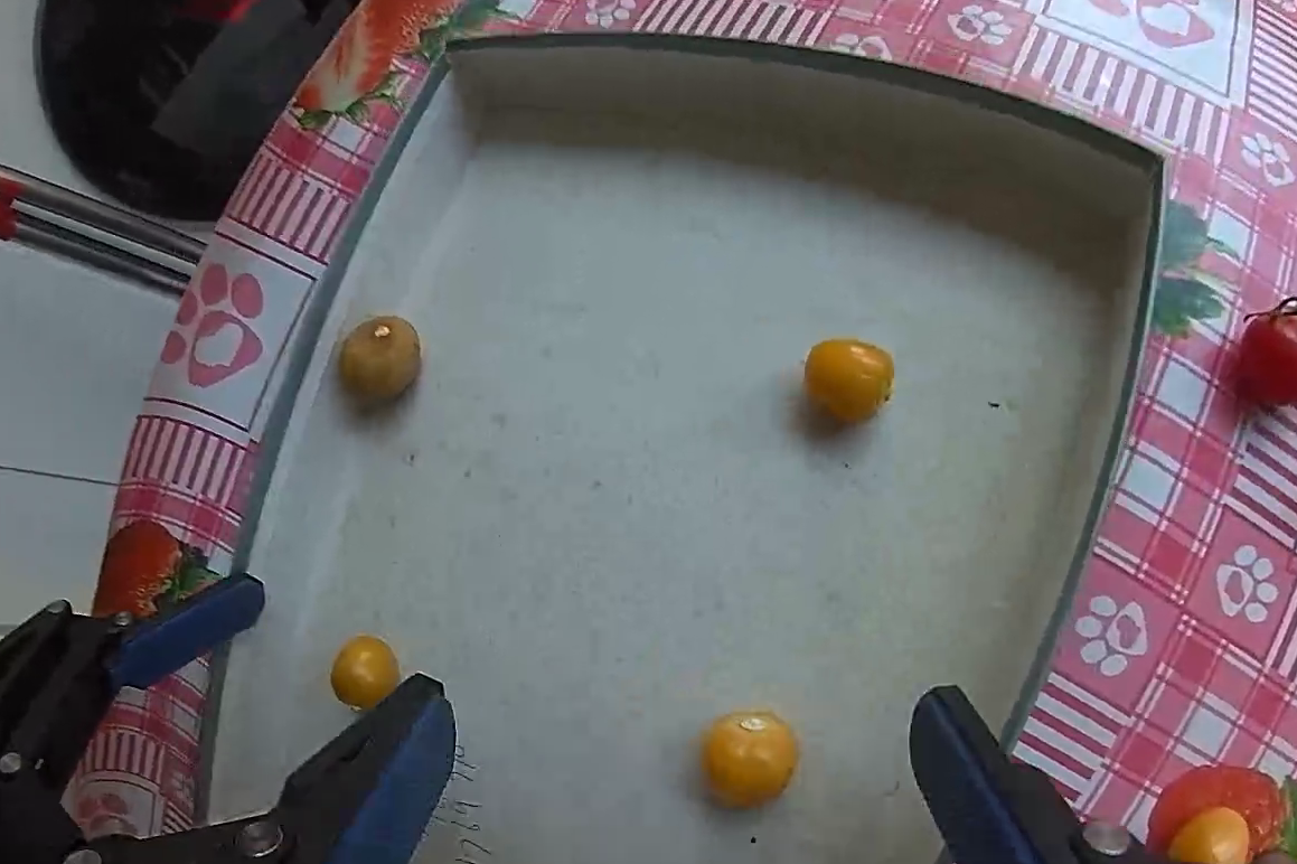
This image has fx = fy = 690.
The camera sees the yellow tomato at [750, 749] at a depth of 15.1 centimetres.
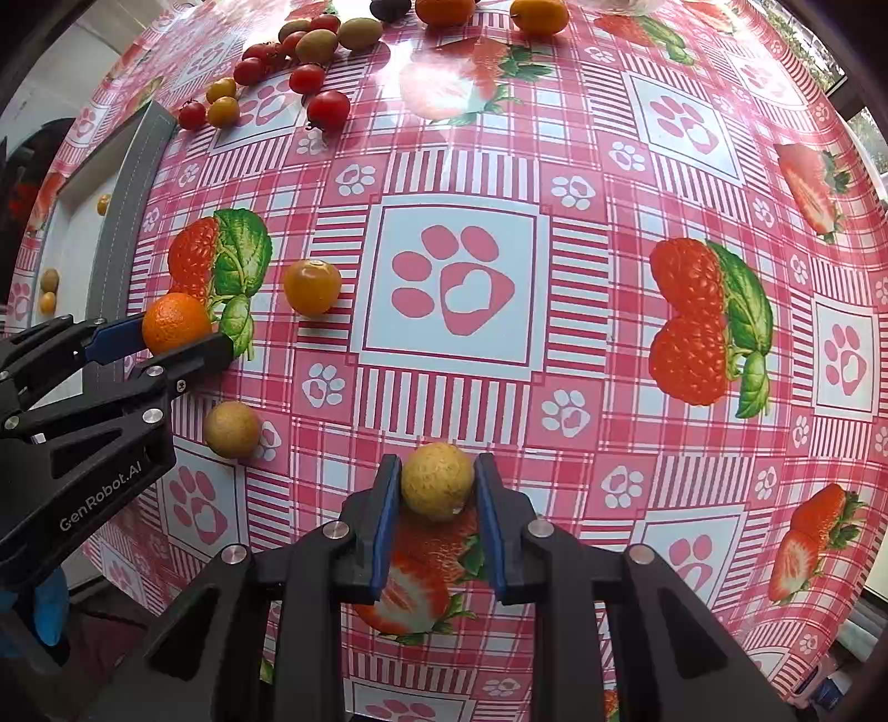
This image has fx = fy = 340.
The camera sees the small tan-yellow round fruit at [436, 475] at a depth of 10.7 centimetres.
